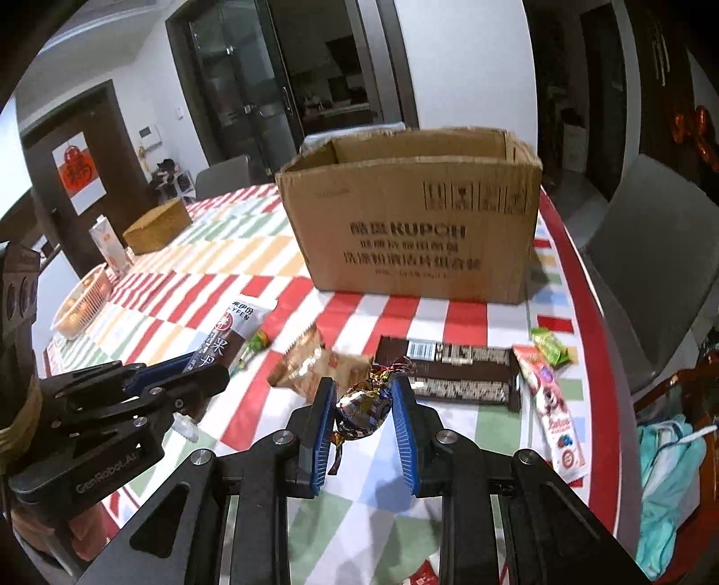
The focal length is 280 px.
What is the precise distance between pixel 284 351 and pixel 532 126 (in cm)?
140.7

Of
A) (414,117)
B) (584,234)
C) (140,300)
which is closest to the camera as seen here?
(140,300)

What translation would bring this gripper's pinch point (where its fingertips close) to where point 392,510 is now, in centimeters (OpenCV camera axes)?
(1.9, 10.1, 2.5)

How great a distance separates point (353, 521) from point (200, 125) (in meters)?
2.329

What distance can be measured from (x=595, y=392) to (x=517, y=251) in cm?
14.5

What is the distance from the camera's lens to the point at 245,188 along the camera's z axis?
2.721 ft

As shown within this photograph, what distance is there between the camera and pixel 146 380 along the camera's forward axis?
0.121 metres

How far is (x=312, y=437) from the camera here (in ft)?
0.254

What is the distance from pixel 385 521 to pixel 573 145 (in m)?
3.678

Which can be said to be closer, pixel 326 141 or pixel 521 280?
pixel 521 280

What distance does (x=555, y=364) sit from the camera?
0.192 metres

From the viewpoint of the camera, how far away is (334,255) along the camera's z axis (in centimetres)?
28.0

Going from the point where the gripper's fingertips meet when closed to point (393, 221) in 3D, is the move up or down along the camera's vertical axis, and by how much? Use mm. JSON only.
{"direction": "up", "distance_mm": 112}

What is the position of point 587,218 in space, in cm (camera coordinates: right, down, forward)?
(179.4, -73.3, 159.5)

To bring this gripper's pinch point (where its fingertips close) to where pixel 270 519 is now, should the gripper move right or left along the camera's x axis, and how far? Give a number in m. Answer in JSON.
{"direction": "left", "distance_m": 0.022}

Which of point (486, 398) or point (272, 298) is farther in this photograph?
point (272, 298)

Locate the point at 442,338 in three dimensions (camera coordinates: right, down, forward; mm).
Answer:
(74, 26, 251)

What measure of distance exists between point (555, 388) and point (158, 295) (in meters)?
0.619

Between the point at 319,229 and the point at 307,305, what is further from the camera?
the point at 307,305

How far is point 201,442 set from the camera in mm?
213

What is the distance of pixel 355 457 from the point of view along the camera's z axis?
18.9cm

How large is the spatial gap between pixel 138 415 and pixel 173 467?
18.3cm

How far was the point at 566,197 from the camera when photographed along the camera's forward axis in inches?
73.31

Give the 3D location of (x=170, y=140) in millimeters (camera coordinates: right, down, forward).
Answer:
(-1612, -1414, 1560)

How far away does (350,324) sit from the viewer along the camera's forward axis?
0.939 ft

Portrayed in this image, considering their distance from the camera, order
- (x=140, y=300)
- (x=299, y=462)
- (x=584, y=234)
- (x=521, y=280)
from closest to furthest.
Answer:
(x=299, y=462), (x=521, y=280), (x=140, y=300), (x=584, y=234)

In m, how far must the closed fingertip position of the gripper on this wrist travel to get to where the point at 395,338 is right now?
0.121
